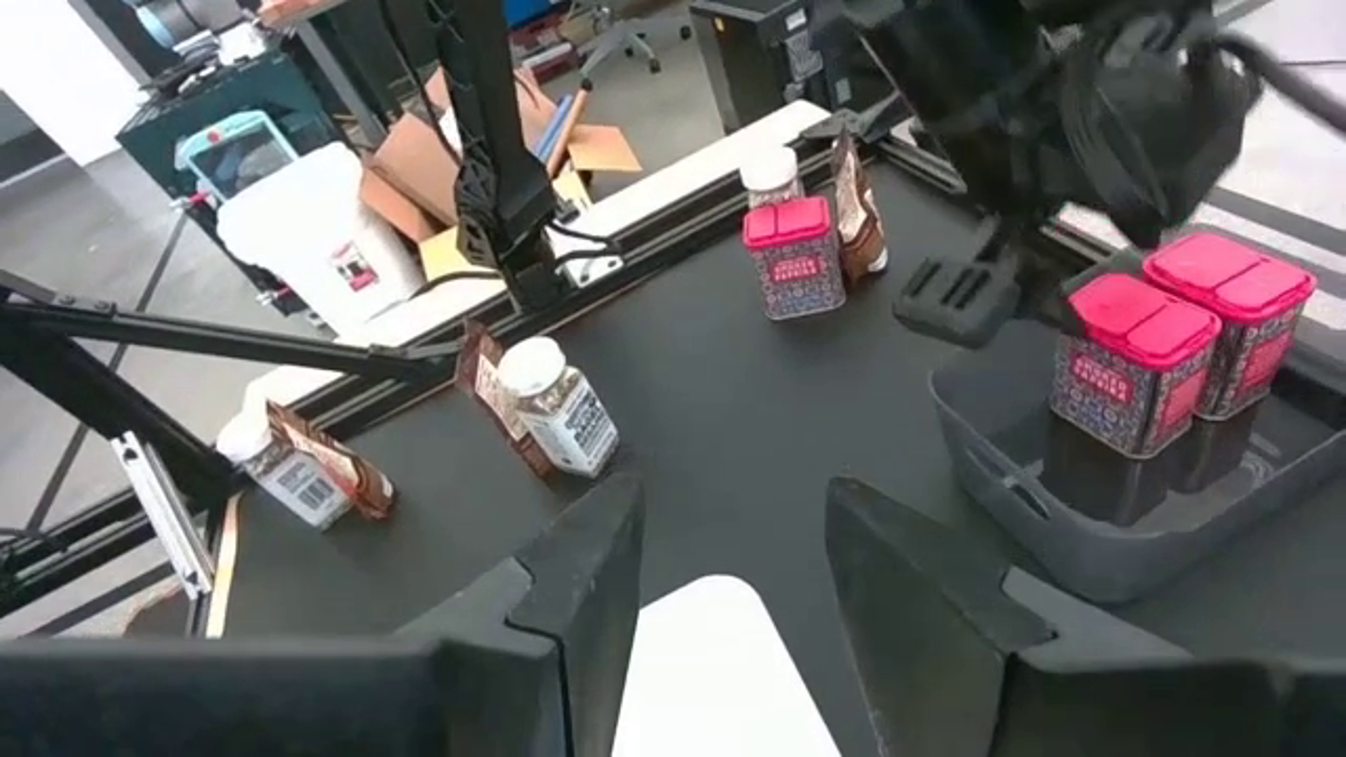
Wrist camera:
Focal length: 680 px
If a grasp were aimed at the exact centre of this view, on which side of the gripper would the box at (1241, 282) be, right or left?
right
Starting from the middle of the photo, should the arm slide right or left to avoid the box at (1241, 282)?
left
